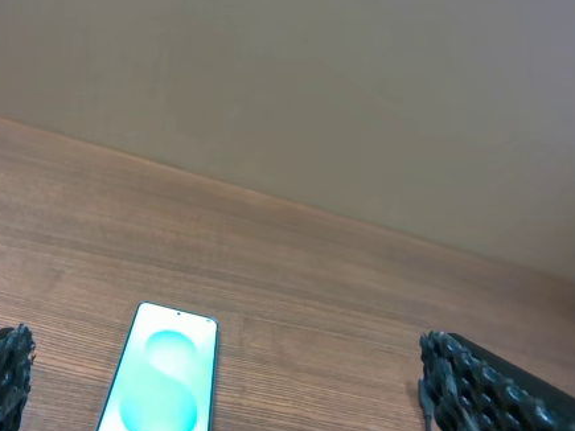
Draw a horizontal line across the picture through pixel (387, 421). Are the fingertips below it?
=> No
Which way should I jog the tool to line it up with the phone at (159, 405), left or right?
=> Left
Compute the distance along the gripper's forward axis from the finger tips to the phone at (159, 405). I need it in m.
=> 0.121 m
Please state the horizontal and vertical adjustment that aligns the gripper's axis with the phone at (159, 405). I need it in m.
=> 0.049 m left, 0.170 m down
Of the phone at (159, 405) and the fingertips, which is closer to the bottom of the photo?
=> The phone at (159, 405)
